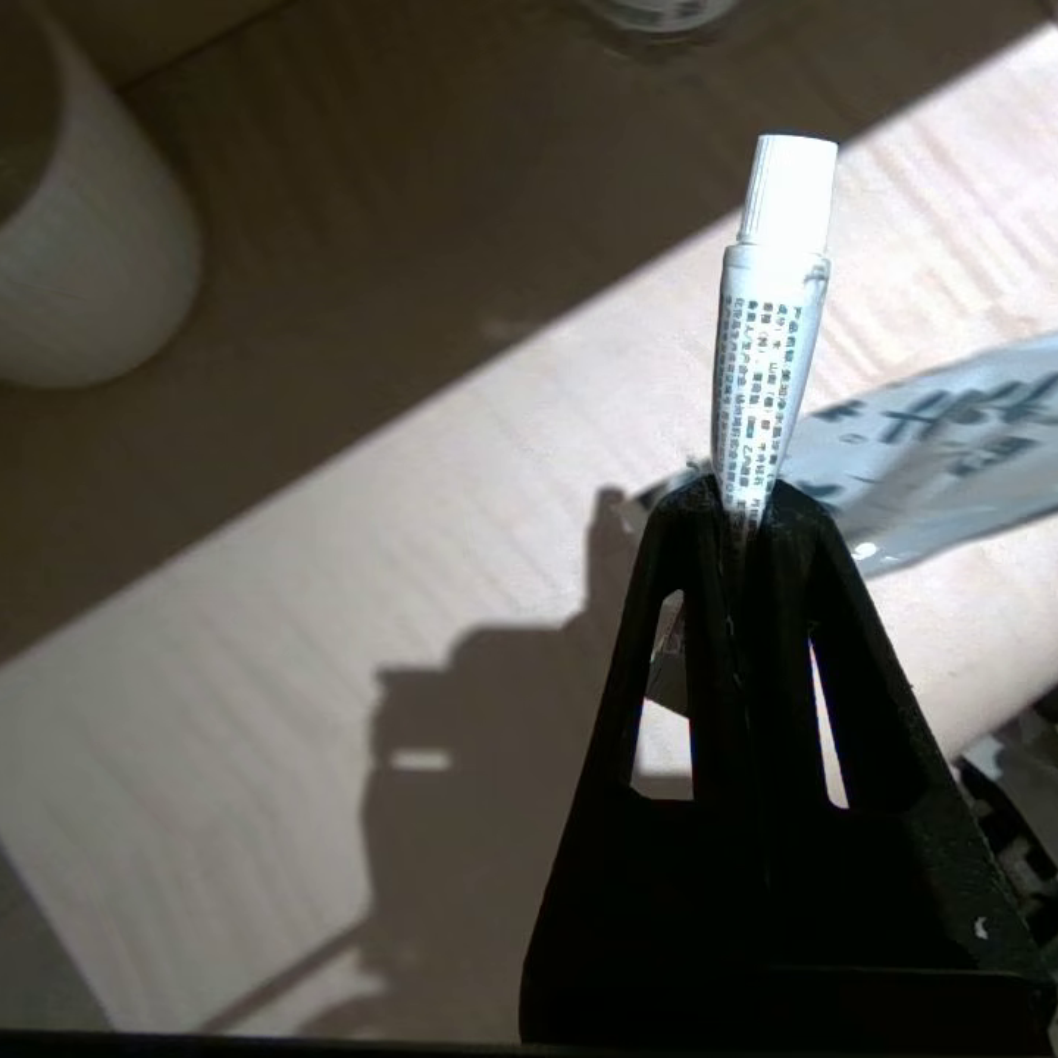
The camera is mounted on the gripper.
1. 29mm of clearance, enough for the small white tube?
yes
